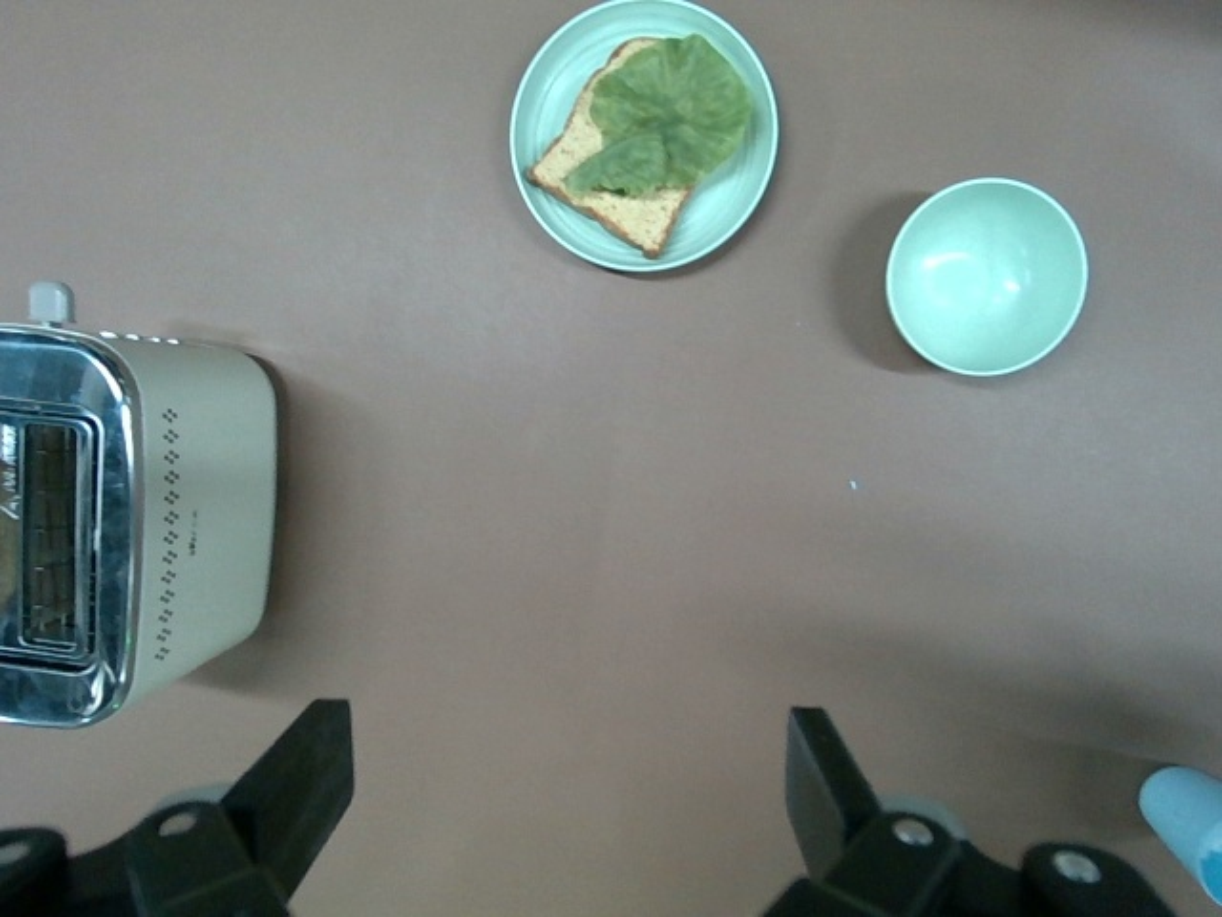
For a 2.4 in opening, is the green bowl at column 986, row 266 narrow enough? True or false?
false
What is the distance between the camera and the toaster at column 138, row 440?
0.456 m or so.
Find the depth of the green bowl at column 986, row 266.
It's about 0.546 m away.
